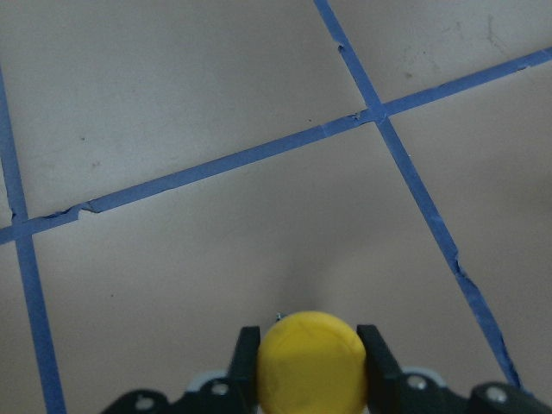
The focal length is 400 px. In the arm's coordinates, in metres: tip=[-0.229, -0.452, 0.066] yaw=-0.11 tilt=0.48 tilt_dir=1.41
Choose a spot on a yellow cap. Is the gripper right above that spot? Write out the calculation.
Yellow cap: pixel (311, 357)
Spot straight below the gripper: (307, 351)
Offset right in the image ≈ -0.001 m
Offset up in the image ≈ -0.002 m
Image right, in the arm's axes = (cos(yaw), sin(yaw)) = (cos(-0.11), sin(-0.11)) = (0.994, -0.110)
Image up, in the arm's axes = (-sin(yaw), cos(yaw)) = (0.110, 0.994)
Move = offset right * image right + offset up * image up = -0.001 * (0.994, -0.110) + (-0.002) * (0.110, 0.994) = (-0.001, -0.002) m
Target = tip + move = (-0.229, -0.452) + (-0.001, -0.002) = (-0.230, -0.454) m
Length of the move = sqrt((-0.001)^2 + (-0.002)^2) = 0.002 m
Lined up (within 0.02 m)? 0.002 < 0.02, so yes
